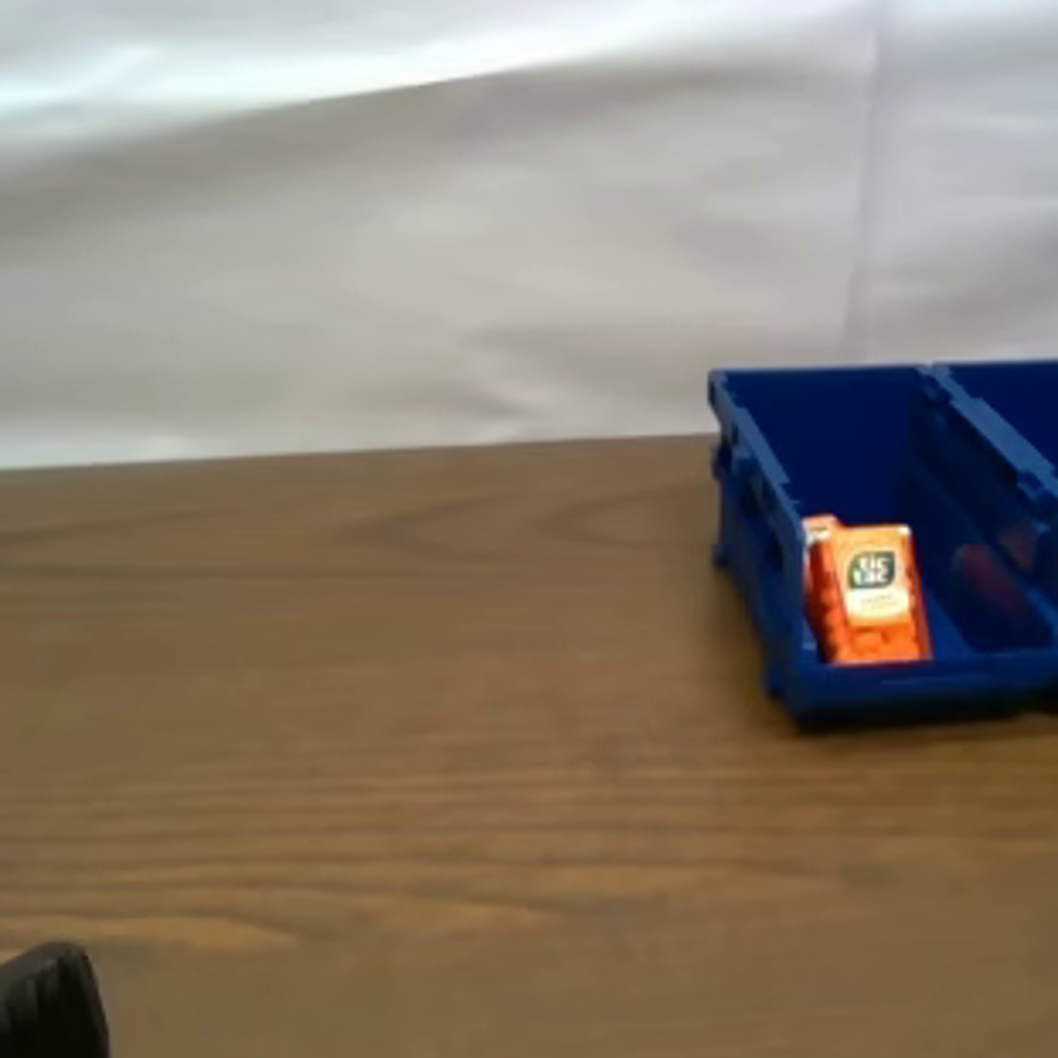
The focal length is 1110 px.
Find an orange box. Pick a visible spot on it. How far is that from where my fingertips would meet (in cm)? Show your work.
Where the fingertips would meet: at (615, 1023), depth ≈ 9.6 cm
Orange box: at (865, 590), depth ≈ 39.9 cm
Ahead = object depth - fingertip depth = 39.9 - 9.6 = 30.3 cm
Right of the fingertips ≈ 9.1 cm
Down from the fingertips ≈ -4.5 cm
Distance = sqrt(ahead^2 + right^2 + down^2) = sqrt(30.3^2 + 9.1^2 + (-4.5)^2) = 32.0 cm
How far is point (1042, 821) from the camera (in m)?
0.36
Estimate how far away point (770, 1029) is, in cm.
29.1
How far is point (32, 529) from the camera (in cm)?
53.1
